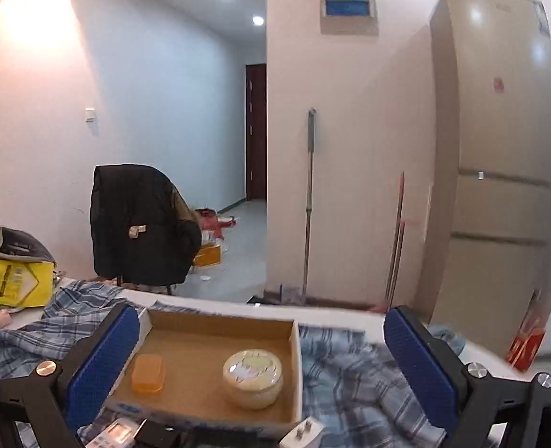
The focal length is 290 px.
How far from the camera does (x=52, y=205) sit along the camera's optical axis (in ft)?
4.887

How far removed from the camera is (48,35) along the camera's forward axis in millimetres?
1137

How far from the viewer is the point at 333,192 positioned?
1.581 meters

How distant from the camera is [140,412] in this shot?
0.828 ft

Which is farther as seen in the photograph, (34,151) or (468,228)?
(34,151)

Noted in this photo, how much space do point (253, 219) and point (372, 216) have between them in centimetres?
228.6

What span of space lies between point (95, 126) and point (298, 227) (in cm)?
160.9

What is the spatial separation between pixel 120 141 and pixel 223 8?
1806 mm

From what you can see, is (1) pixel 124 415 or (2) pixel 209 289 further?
(2) pixel 209 289

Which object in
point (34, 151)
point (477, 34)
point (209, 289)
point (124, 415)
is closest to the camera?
point (124, 415)

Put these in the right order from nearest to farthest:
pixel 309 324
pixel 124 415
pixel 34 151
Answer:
pixel 124 415, pixel 309 324, pixel 34 151

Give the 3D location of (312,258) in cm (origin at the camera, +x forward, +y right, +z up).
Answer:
(170.5, 21.6, -20.2)

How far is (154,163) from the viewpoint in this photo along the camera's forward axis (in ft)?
8.171

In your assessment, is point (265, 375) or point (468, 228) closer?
point (265, 375)

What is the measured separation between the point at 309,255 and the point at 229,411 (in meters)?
1.432

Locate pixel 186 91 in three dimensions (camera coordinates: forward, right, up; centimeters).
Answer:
(278.1, -93.1, 141.0)

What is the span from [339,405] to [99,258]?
1.568 meters

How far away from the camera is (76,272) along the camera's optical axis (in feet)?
5.653

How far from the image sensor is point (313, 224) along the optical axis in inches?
65.12

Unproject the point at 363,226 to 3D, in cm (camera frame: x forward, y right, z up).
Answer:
(157.2, 49.0, -1.2)

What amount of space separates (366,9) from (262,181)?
10.983ft

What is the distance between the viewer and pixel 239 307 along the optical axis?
533mm

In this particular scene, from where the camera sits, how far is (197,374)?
34.9cm
